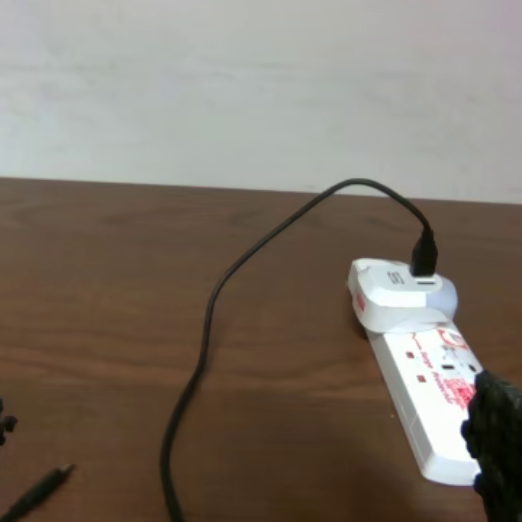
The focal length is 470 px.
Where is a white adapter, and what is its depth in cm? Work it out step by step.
Pixel: (403, 303)
Edge pixels: (387, 383), (469, 349)
Apparent size = sqrt((469 - 387)^2 + (383 - 349)^2) = 89 px
Actual size: about 6.4 cm
Depth = focal length * actual size / apparent size = 470 * 6.4 / 89 = 33.8 cm
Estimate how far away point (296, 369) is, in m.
0.334
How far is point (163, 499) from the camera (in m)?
0.248
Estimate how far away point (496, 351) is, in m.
0.359
